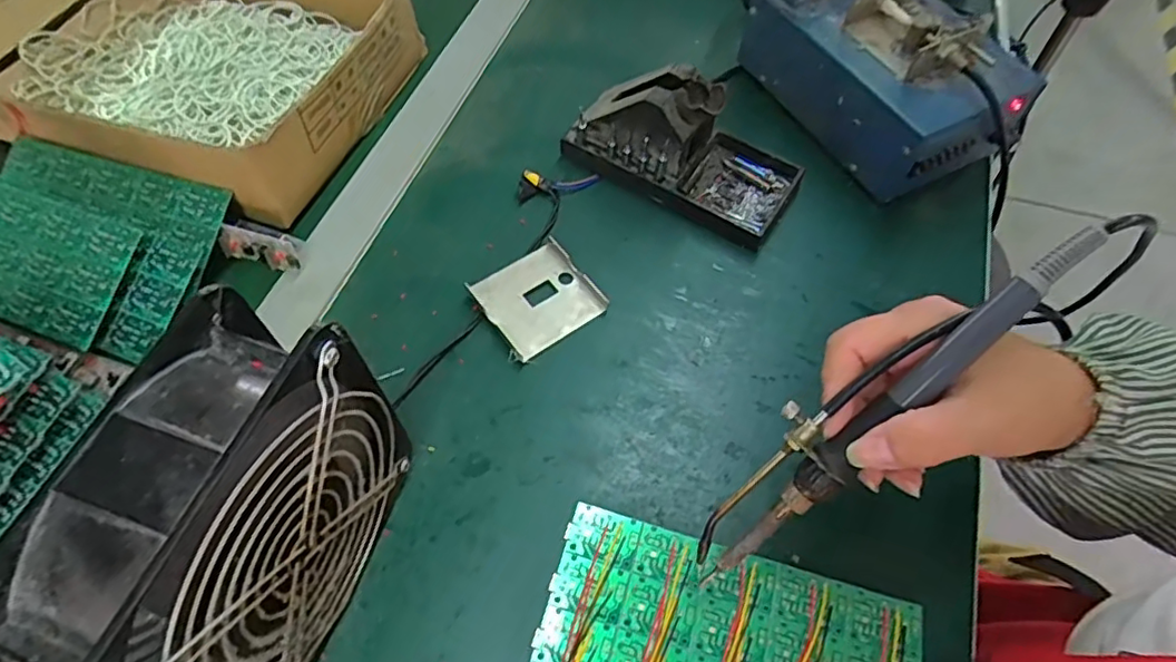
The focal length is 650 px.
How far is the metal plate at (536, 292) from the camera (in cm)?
42.0
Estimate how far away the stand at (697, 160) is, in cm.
44.8
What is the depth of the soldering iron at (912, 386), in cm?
27.2
